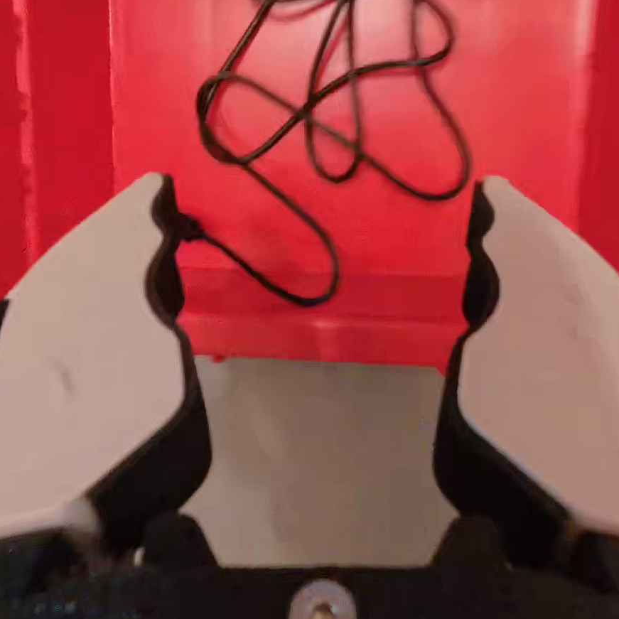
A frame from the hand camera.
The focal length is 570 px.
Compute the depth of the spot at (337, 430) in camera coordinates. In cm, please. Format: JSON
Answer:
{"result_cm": 25.2}
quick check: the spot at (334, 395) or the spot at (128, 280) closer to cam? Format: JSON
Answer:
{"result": "spot at (128, 280)"}
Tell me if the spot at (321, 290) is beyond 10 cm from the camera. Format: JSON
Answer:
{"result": true}
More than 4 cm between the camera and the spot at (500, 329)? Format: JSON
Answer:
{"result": true}
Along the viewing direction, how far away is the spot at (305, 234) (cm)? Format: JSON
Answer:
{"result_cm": 22.6}
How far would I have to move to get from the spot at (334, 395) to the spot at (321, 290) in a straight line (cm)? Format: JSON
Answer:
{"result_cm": 5.6}
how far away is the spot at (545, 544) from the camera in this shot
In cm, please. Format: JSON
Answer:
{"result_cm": 6.9}
